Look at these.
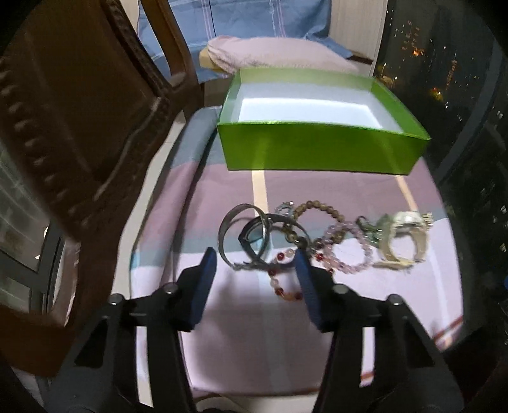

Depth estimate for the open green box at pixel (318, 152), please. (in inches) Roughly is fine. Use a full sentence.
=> The z-distance from the camera to the open green box at pixel (318, 152) is 8 in.
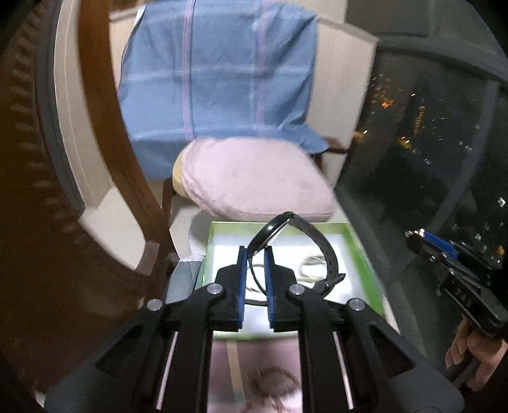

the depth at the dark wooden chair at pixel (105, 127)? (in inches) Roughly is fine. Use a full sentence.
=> The z-distance from the camera to the dark wooden chair at pixel (105, 127) is 6 in.
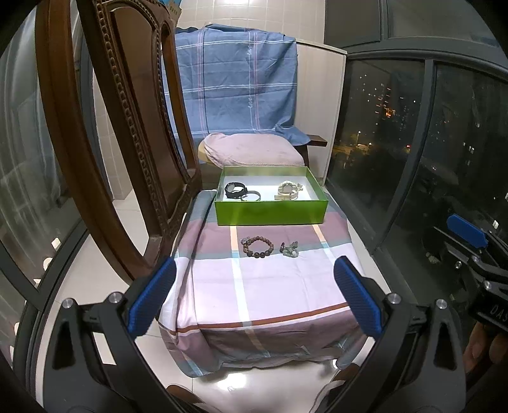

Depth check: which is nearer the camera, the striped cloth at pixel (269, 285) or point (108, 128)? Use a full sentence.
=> Comparing the striped cloth at pixel (269, 285) with point (108, 128), the nearer to the camera is the striped cloth at pixel (269, 285).
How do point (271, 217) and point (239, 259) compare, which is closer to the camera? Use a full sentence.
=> Of point (271, 217) and point (239, 259), the shallower in depth is point (239, 259).
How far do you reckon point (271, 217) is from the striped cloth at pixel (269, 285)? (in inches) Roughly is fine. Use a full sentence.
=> Measured in 3D, the distance from point (271, 217) to the striped cloth at pixel (269, 285) is 7 in.
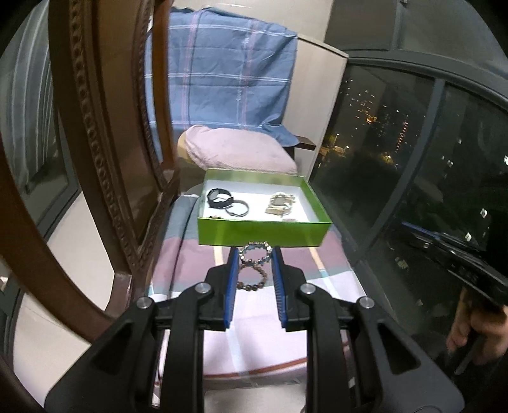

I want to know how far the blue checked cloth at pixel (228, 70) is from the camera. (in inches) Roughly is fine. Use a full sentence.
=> The blue checked cloth at pixel (228, 70) appears at a camera distance of 36 in.
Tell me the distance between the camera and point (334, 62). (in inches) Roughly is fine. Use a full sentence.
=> The range from the camera to point (334, 62) is 38 in.
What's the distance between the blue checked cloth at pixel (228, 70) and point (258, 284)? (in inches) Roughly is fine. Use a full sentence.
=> In the real scene, the blue checked cloth at pixel (228, 70) and point (258, 284) are separated by 42 in, point to point.
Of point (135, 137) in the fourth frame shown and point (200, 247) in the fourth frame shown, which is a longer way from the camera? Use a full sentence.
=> Of point (135, 137) in the fourth frame shown and point (200, 247) in the fourth frame shown, the camera is farther from point (200, 247) in the fourth frame shown.
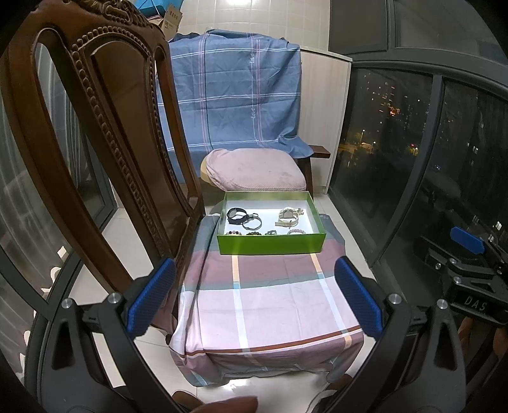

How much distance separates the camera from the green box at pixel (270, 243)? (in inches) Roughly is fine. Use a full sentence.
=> The camera sees the green box at pixel (270, 243) at a depth of 19 in.
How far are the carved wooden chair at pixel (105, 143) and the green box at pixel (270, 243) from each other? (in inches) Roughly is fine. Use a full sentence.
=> The distance separating the carved wooden chair at pixel (105, 143) and the green box at pixel (270, 243) is roughly 16 in.
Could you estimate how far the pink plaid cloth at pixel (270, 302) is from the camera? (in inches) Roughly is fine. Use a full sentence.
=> The depth of the pink plaid cloth at pixel (270, 302) is 15 in.
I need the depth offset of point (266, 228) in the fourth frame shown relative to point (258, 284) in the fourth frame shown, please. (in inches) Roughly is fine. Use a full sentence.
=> Taking point (258, 284) in the fourth frame shown as the reference, point (266, 228) in the fourth frame shown is farther away by 2 in.
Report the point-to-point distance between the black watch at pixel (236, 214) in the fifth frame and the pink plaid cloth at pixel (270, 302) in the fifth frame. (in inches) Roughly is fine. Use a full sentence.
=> Measured point to point, the black watch at pixel (236, 214) in the fifth frame and the pink plaid cloth at pixel (270, 302) in the fifth frame are 12 in apart.
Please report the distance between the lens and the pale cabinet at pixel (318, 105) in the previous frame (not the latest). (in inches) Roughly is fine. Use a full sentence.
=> From the lens, the pale cabinet at pixel (318, 105) in the previous frame (not the latest) is about 45 in away.
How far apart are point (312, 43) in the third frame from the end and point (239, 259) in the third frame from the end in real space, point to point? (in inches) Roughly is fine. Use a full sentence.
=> Taking depth into account, point (312, 43) in the third frame from the end and point (239, 259) in the third frame from the end are 54 in apart.
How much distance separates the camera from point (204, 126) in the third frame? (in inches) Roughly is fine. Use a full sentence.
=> The estimated depth of point (204, 126) in the third frame from the camera is 43 in.
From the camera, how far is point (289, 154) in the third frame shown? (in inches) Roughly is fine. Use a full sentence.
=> The distance from the camera to point (289, 154) in the third frame shown comes out to 28 in.
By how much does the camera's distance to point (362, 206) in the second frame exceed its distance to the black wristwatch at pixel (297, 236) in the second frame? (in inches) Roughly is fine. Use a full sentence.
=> The depth offset of point (362, 206) in the second frame relative to the black wristwatch at pixel (297, 236) in the second frame is 25 in.
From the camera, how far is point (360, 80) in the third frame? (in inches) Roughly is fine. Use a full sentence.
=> Point (360, 80) in the third frame is at a depth of 38 in.
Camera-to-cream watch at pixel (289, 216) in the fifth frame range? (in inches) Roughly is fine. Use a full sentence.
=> Along the camera's viewing axis, the cream watch at pixel (289, 216) in the fifth frame is 24 in out.
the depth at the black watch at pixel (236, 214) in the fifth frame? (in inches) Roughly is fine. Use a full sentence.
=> The distance from the camera to the black watch at pixel (236, 214) in the fifth frame is 24 in.
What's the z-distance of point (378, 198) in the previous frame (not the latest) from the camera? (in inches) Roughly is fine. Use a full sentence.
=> Along the camera's viewing axis, point (378, 198) in the previous frame (not the latest) is 34 in out.
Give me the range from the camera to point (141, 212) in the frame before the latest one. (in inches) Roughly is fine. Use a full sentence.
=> Point (141, 212) in the frame before the latest one lies at roughly 10 in from the camera.
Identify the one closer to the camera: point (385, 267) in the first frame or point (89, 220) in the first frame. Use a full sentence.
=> Of the two, point (385, 267) in the first frame and point (89, 220) in the first frame, the one nearest the camera is point (89, 220) in the first frame.
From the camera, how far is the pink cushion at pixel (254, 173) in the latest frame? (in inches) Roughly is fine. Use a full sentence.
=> From the lens, the pink cushion at pixel (254, 173) in the latest frame is about 28 in away.
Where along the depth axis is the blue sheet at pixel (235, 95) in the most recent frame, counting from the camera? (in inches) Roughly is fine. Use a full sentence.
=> The camera sees the blue sheet at pixel (235, 95) in the most recent frame at a depth of 42 in.
